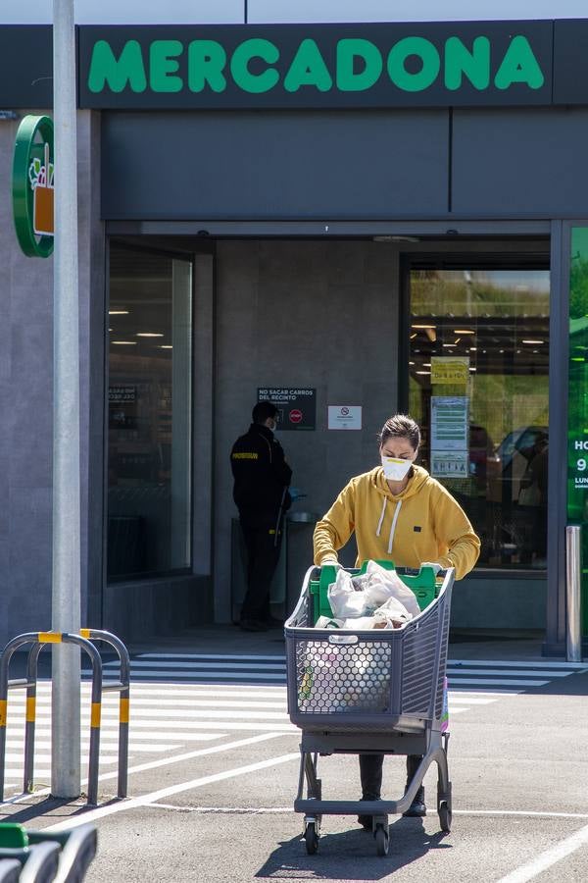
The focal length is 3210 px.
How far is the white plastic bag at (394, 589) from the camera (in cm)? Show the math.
Edges: (362, 577), (417, 599)
True size ~ 25.2 cm
Size in the image = sqrt((417 - 362)**2 + (599 - 577)**2) = 59 px
Distance from the camera = focal length * true size / size in the image = 3210 * 25.2 / 59 = 1371.1 cm
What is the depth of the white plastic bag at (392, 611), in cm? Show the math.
Edges: (375, 628), (403, 605)
True size ~ 14.9 cm
Size in the image = sqrt((403 - 375)**2 + (628 - 605)**2) = 36 px
Distance from the camera = focal length * true size / size in the image = 3210 * 14.9 / 36 = 1328.6 cm
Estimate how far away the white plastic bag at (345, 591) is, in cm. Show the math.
Edges: (343, 568), (343, 620)
True size ~ 21.9 cm
Size in the image = 620 - 568 = 52 px
Distance from the camera = focal length * true size / size in the image = 3210 * 21.9 / 52 = 1351.9 cm
